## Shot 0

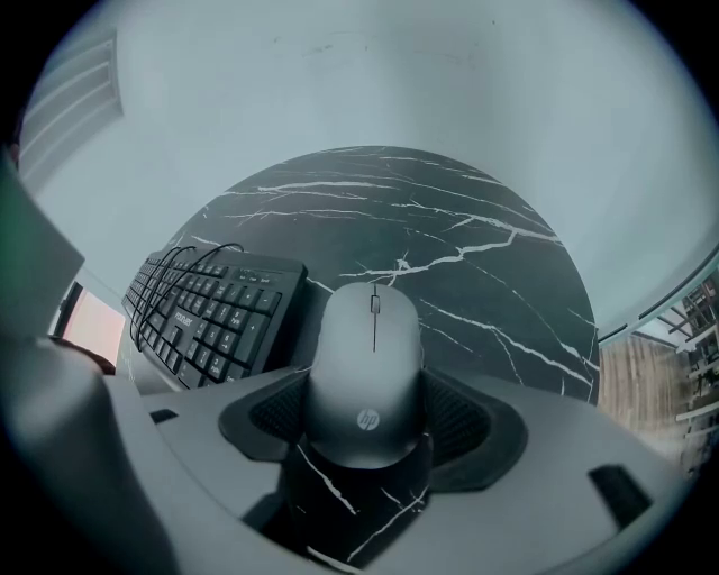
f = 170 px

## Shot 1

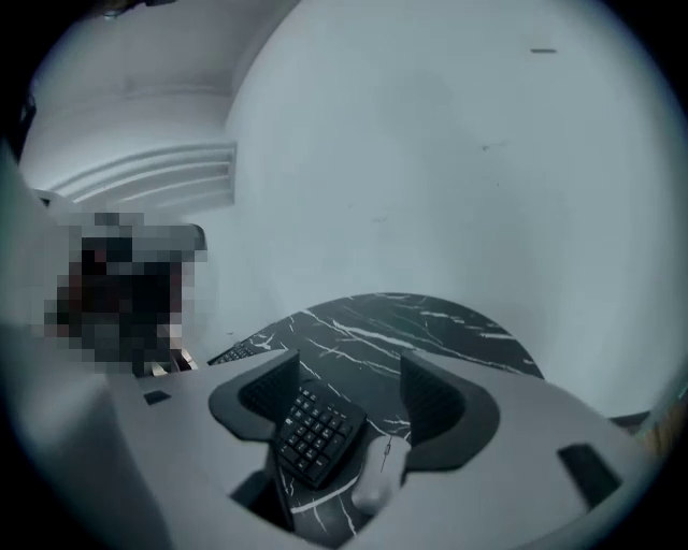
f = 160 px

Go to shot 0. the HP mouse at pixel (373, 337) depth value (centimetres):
7.9
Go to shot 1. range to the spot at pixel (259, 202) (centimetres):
108.5
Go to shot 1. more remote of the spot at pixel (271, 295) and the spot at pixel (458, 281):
spot at pixel (271, 295)
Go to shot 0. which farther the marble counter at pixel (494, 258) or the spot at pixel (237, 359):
marble counter at pixel (494, 258)
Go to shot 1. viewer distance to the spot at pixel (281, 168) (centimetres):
80.1
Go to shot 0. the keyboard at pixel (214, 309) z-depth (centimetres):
11.8
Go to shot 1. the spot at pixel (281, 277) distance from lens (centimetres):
125.6
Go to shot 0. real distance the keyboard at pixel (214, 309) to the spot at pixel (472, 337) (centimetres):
20.6
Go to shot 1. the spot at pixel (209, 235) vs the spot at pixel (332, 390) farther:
spot at pixel (209, 235)
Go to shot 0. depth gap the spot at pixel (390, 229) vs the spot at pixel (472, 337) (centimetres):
6.8
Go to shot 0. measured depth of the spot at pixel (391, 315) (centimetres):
8.8
